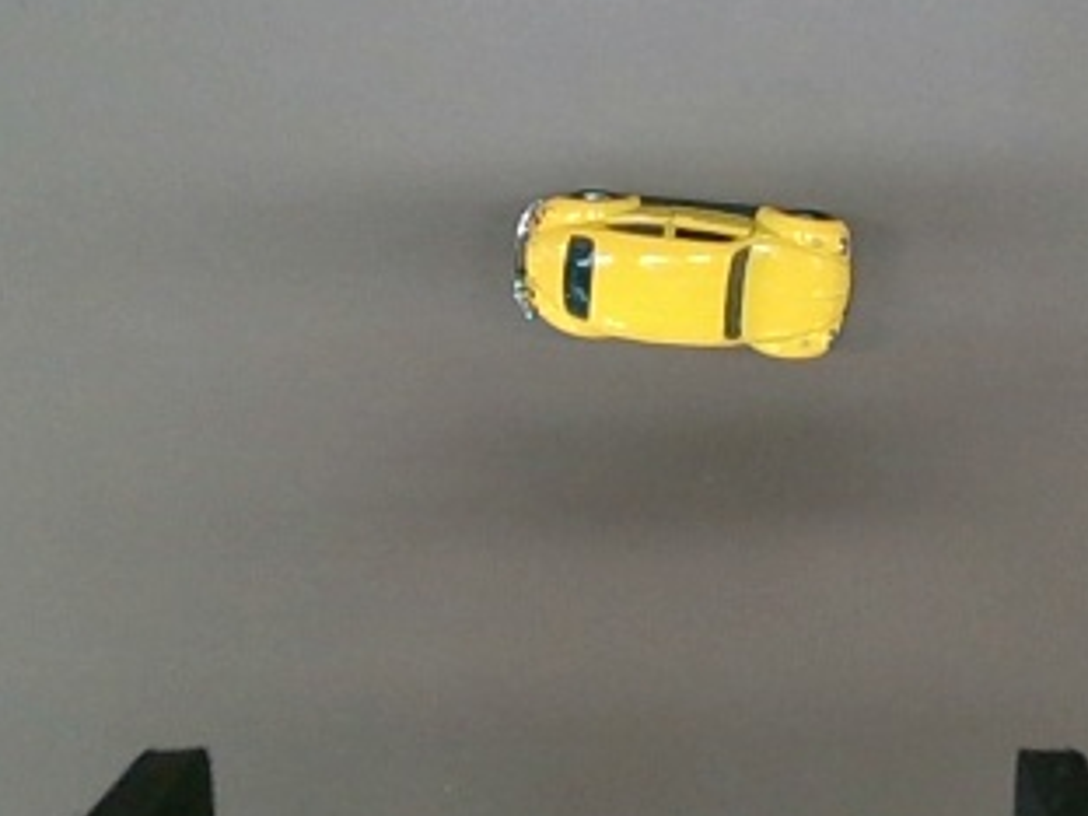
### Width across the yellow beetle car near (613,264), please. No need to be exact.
5 centimetres

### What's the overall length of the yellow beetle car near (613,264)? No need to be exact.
11 centimetres

